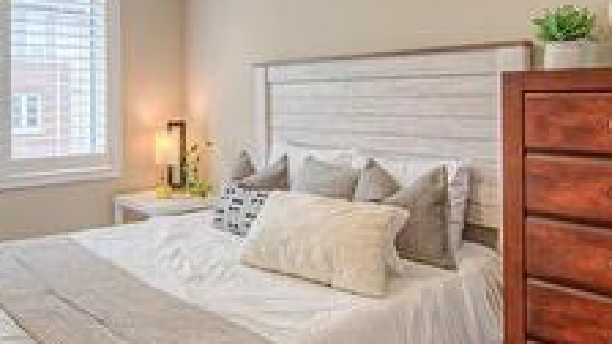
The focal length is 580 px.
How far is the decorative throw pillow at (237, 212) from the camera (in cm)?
282.3
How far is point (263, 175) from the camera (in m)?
2.993
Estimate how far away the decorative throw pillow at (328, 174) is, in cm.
263.5
